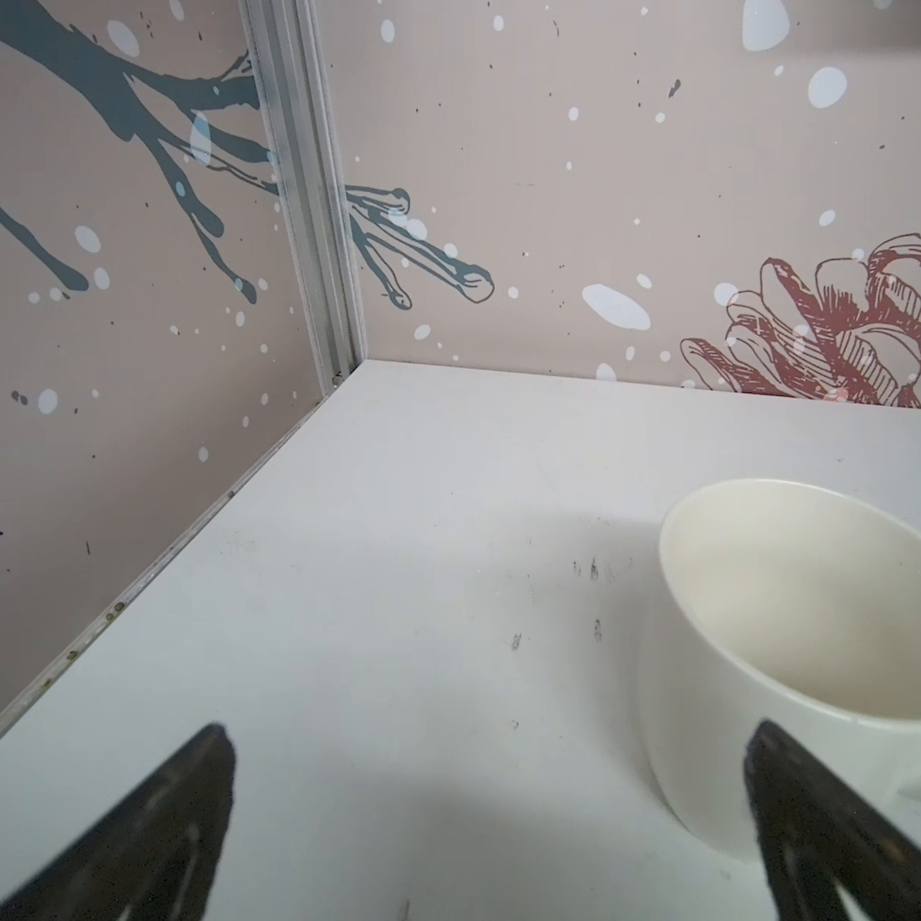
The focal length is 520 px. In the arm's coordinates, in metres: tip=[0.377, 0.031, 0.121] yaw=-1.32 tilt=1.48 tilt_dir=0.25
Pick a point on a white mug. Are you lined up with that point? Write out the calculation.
White mug: at (826, 638)
Going straight down, the gripper lands: below the picture
Error right in the picture ≈ 0.117 m
Error up in the picture ≈ 0.062 m
Picture right, in the arm's axes = (cos(yaw), sin(yaw)) = (cos(-1.32), sin(-1.32)) = (0.248, -0.969)
Picture up, in the arm's axes = (-sin(yaw), cos(yaw)) = (0.969, 0.248)
Move = error right × picture right + error up × picture up = 0.117 × (0.248, -0.969) + 0.062 × (0.969, 0.248) = (0.089, -0.098) m
Goal = tip + move = (0.377, 0.031) + (0.089, -0.098) = (0.466, -0.067) m
Length of the move = √(0.089² + (-0.098)²) = 0.132 m
Lined up (within 0.02 m)? 0.132 ≥ 0.02, so no
